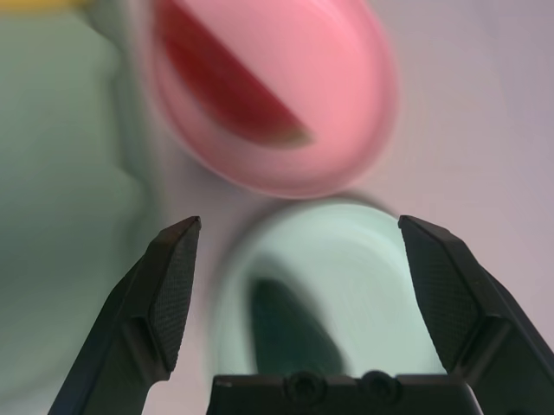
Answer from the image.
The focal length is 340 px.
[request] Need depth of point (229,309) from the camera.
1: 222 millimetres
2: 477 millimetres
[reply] 1
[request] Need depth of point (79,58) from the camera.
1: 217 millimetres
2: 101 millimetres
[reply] 1
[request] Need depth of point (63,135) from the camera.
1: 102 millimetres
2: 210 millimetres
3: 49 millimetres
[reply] 2
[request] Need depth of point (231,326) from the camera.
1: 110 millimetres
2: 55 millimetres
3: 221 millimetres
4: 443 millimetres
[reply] 3
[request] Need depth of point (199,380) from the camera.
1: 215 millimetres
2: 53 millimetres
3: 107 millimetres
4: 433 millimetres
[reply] 1
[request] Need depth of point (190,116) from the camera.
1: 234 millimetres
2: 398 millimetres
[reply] 1
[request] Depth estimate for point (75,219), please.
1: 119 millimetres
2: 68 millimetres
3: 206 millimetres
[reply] 3
